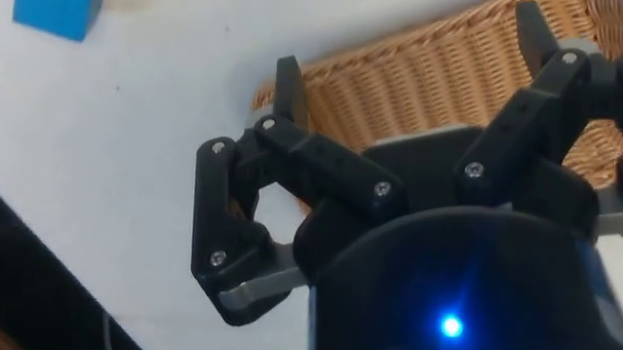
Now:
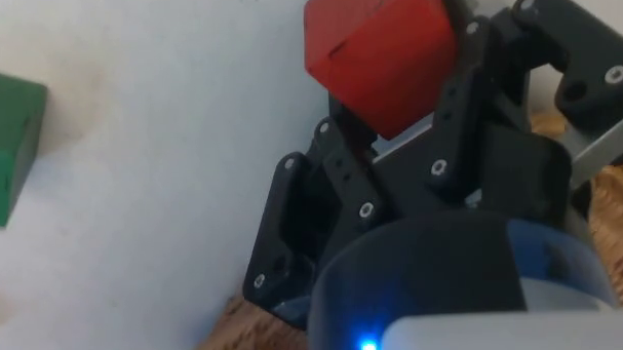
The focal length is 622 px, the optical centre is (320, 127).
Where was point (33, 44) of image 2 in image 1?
out of view
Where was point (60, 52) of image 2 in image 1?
out of view
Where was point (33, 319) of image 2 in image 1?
[156, 20]
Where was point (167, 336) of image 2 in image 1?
[244, 79]
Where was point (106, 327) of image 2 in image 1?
[205, 51]
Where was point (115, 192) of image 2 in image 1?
out of view
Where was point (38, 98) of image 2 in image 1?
out of view
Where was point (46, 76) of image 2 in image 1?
out of view
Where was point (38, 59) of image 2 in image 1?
out of view
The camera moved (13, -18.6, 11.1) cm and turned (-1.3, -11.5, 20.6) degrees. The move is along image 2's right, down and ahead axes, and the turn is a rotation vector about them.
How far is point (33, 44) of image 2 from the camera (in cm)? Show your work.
In image 1: out of view, so can't triangulate
Estimated depth ~ 27.6 cm
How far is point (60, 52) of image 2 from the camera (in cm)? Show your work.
In image 1: out of view, so can't triangulate
Estimated depth ~ 28.0 cm
